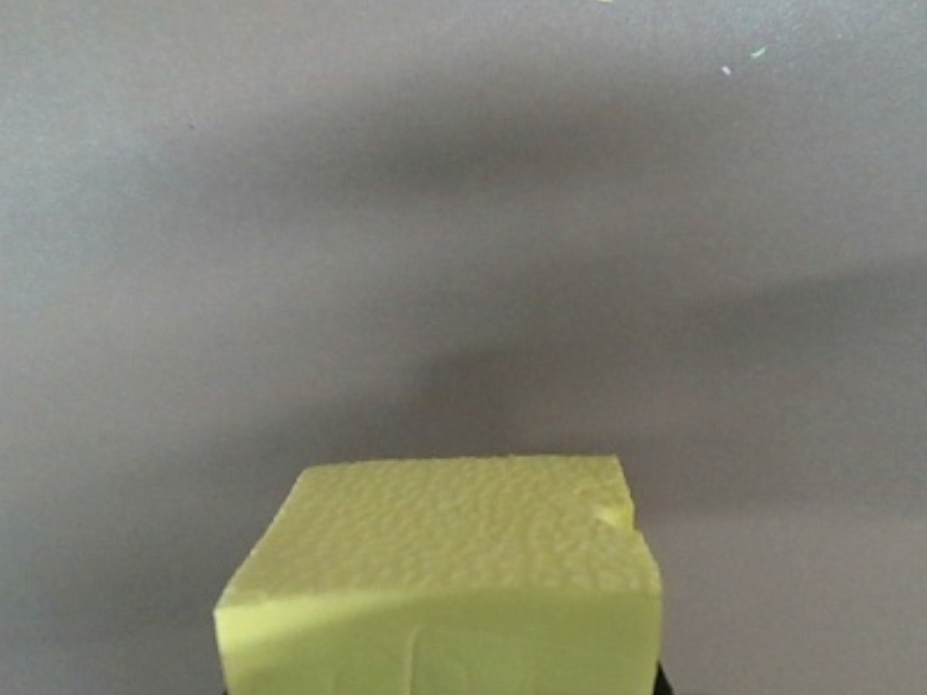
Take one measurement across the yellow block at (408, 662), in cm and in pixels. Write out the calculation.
Actual span ~ 5.6 cm
Edge pixels: (223, 662), (657, 662)
Span in pixels = 657 - 223 = 434 px
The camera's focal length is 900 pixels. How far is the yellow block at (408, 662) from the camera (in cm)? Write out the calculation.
Depth = focal length * actual span / span in pixels = 900 * 5.6 / 434 = 11.6 cm
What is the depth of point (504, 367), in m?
0.26
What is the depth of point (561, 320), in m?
0.25
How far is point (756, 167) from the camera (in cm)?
23.1
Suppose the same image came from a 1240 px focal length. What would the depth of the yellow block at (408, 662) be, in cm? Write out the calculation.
Depth = focal length * actual span / span in pixels = 1240 * 5.6 / 434 = 16.0 cm
